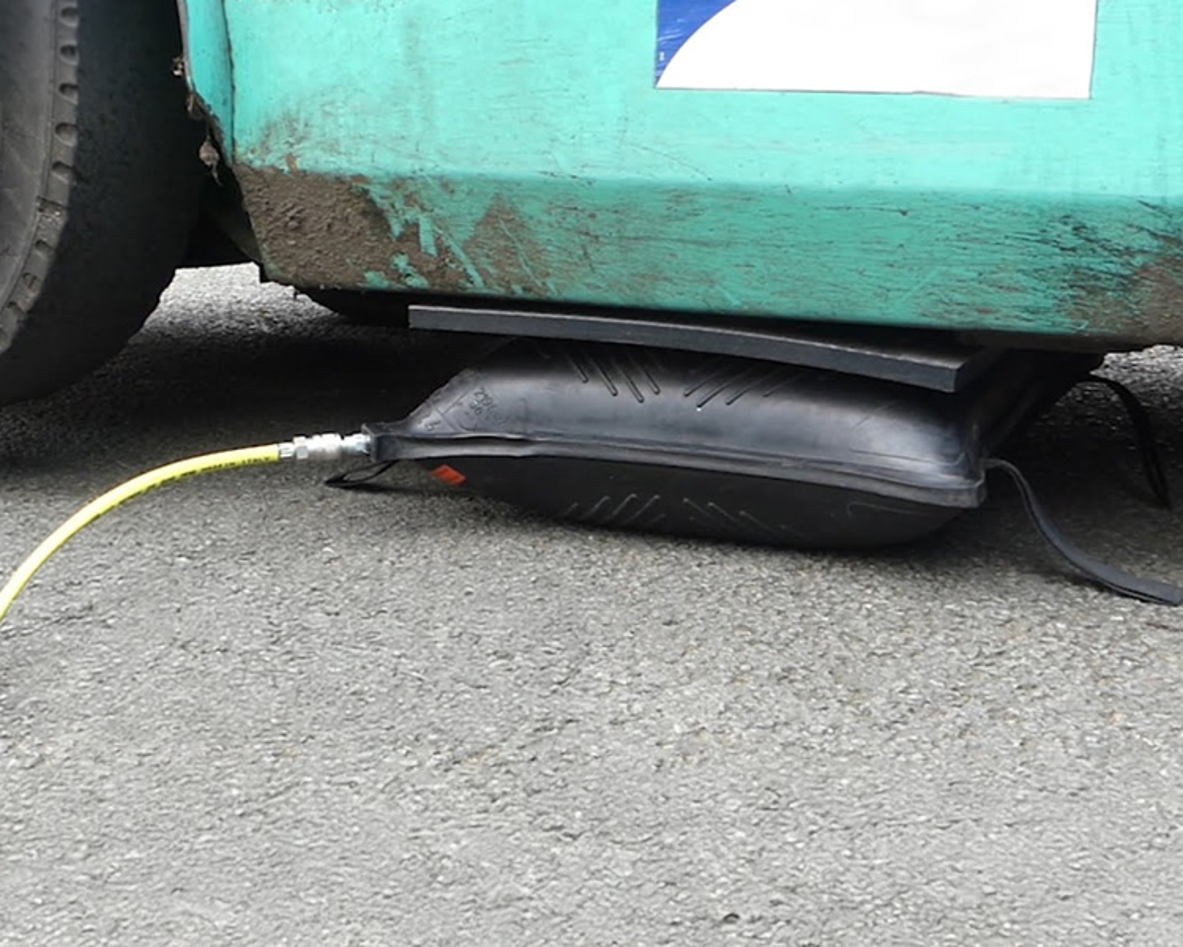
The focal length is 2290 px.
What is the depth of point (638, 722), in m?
1.672
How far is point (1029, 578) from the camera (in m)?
1.907
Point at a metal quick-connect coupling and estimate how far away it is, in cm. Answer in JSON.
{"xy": [325, 447], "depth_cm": 199.7}
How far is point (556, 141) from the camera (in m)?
1.892
